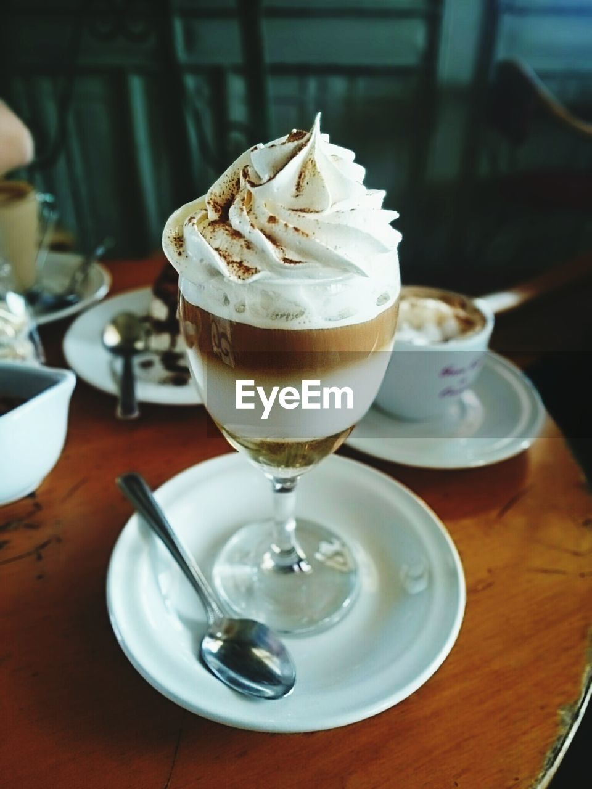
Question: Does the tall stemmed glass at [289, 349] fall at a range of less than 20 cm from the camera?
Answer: no

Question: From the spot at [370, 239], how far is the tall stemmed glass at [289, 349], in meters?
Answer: Close to 0.051 m.

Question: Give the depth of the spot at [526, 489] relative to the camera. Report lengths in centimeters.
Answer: Approximately 46.3 cm.

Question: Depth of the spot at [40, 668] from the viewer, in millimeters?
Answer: Approximately 361 mm.

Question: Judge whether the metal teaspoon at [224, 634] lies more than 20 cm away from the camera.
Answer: yes

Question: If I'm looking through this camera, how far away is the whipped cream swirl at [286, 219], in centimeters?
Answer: Looks like 34.3 cm.

